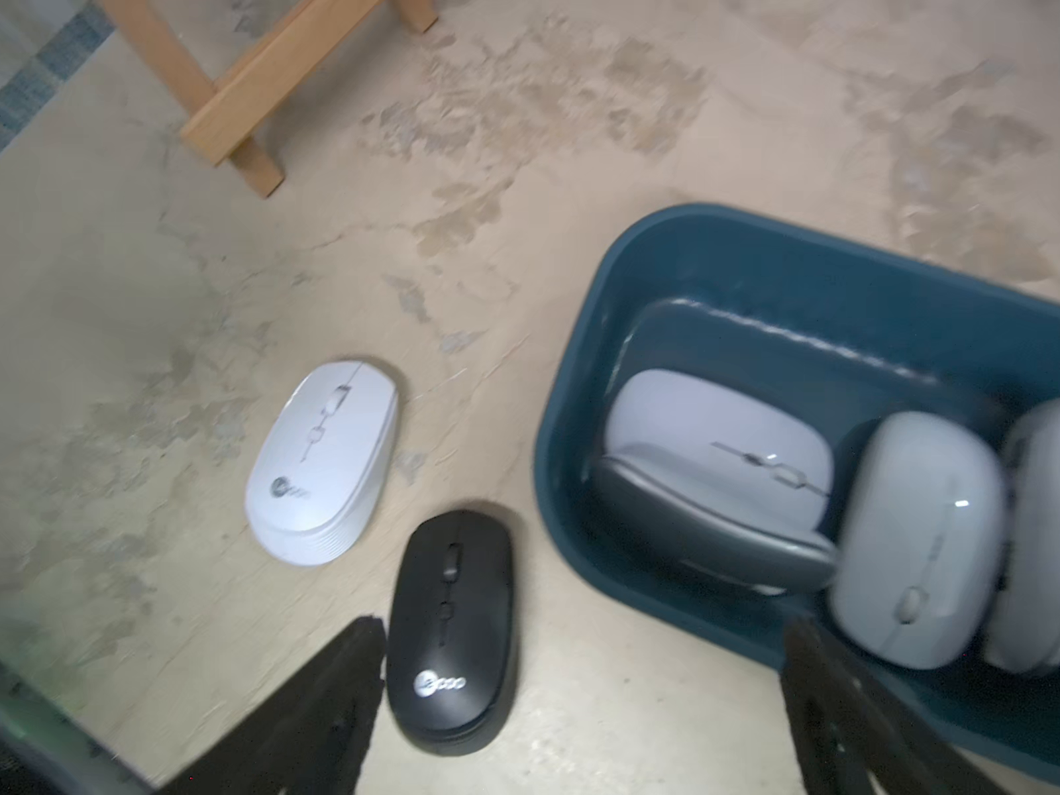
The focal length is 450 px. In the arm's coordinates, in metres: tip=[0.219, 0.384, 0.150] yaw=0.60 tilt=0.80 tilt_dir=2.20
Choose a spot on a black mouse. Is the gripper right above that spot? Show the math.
Black mouse: at (452, 622)
Going straight down, the gripper lands at: (593, 598)
Offset right in the image ≈ -0.063 m
Offset up in the image ≈ -0.008 m
Image right, in the arm's axes = (cos(yaw), sin(yaw)) = (cos(0.60), sin(0.60)) = (0.825, 0.565)
Image up, in the arm's axes = (-sin(yaw), cos(yaw)) = (-0.565, 0.825)
Move = offset right × image right + offset up × image up = -0.063 × (0.825, 0.565) + (-0.008) × (-0.565, 0.825) = (-0.047, -0.042) m
New position = tip + move = (0.219, 0.384) + (-0.047, -0.042) = (0.172, 0.342) m
Length of the move = √((-0.047)² + (-0.042)²) = 0.063 m
Lined up (within 0.02 m)? 0.063 ≥ 0.02, so no
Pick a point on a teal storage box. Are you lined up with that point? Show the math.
Teal storage box: at (845, 332)
Going straight down, the gripper lands at: (593, 598)
Offset right in the image ≈ 0.137 m
Offset up in the image ≈ 0.127 m
Image right, in the arm's axes = (cos(yaw), sin(yaw)) = (cos(0.60), sin(0.60)) = (0.825, 0.565)
Image up, in the arm's axes = (-sin(yaw), cos(yaw)) = (-0.565, 0.825)
Move = offset right × image right + offset up × image up = 0.137 × (0.825, 0.565) + 0.127 × (-0.565, 0.825) = (0.041, 0.182) m
New position = tip + move = (0.219, 0.384) + (0.041, 0.182) = (0.260, 0.566) m
Length of the move = √(0.041² + 0.182²) = 0.187 m
Lined up (within 0.02 m)? 0.187 ≥ 0.02, so no
